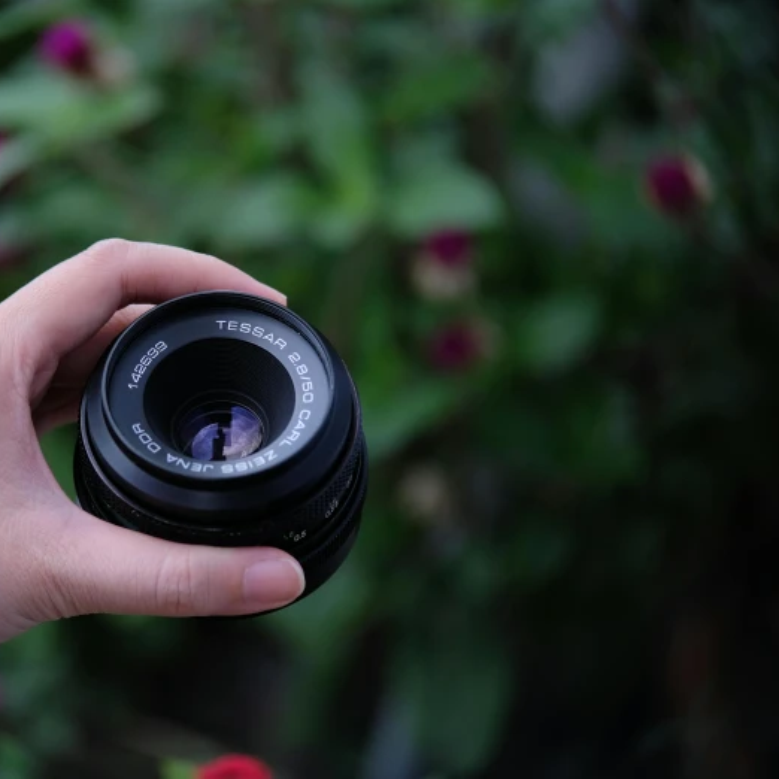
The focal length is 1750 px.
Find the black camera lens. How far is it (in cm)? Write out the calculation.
Location: (227, 433)
Opposite edges: (96, 370), (361, 496)
Span in the image = √((361 - 96)² + (496 - 370)²) = 293 px
True span ≈ 6.5 cm
Distance = focal length · true span / span in the image = 1750 · 6.5 / 293 = 38.8 cm
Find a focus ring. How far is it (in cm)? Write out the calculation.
Location: (251, 533)
Opposite edges: (81, 503), (358, 512)
Span in the image = √((358 - 81)² + (512 - 503)²) = 277 px
True span ≈ 6.1 cm
Distance = focal length · true span / span in the image = 1750 · 6.1 / 277 = 38.5 cm
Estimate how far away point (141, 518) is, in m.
0.377
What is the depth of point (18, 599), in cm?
39.7
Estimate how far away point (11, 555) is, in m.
0.392
